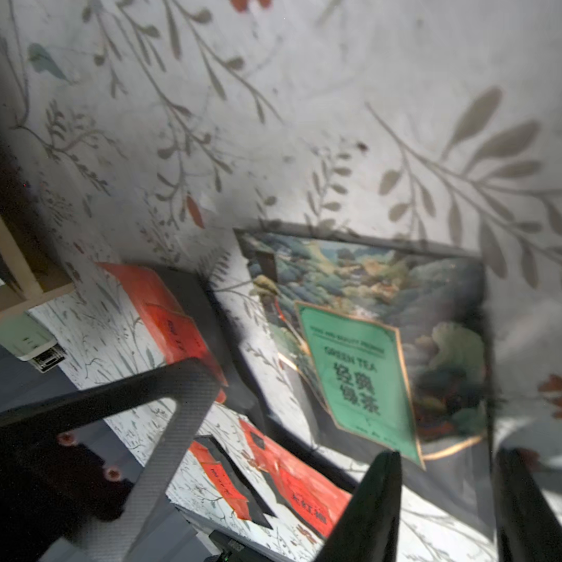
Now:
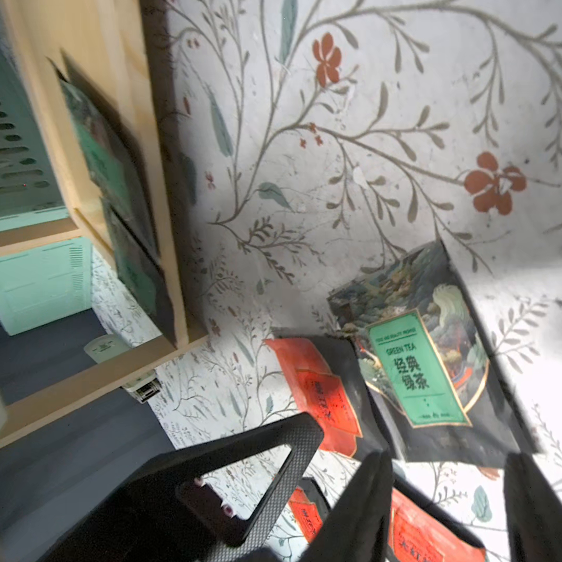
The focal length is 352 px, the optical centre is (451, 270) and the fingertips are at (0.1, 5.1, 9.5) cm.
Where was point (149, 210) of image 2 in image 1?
out of view
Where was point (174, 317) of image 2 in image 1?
[5, 260]
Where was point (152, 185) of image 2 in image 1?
out of view
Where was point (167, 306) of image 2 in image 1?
out of view
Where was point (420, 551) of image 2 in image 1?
[310, 503]
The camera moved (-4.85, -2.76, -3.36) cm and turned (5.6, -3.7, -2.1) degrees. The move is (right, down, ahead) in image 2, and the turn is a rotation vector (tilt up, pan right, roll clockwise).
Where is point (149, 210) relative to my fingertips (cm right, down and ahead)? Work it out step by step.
Match in image 1: out of view, so can't triangulate
Depth by eye ≈ 20.8 cm
Right of the camera ≈ -17.8 cm
Down from the camera ≈ -3.3 cm
From the fingertips = (right, down, depth) - fingertips = (-17.8, -3.3, 20.8) - (0.1, 5.1, 9.5) = (-17.9, -8.4, 11.3) cm
Is that point where the fingertips would close? no
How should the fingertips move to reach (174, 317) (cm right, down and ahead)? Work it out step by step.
Match in image 1: (5, 260)
Lens distortion: small
Corrected for the turn = (5, 260) rotated by (-5.6, 3.7, 2.1) degrees = (60, 279)
Disparity in x = 60 - 174 = -114 px
Pixels from centre = 60 - 451 = -391 px
Depth = (focal length * move right - pixels from centre * move ahead) / disparity = (352 * (-4.85) - (-391) * (-3.36)) / (-114) = (-1707.2 - 1313.76) / (-114) = -3020.96 / (-114) = 26.5 cm
Right of the camera ≈ -20.8 cm
Down from the camera ≈ 3.3 cm
From the fingertips = (right, down, depth) - fingertips = (-20.8, 3.3, 26.5) - (0.1, 5.1, 9.5) = (-20.9, -1.8, 17.0) cm
Is that point where the fingertips would close? no
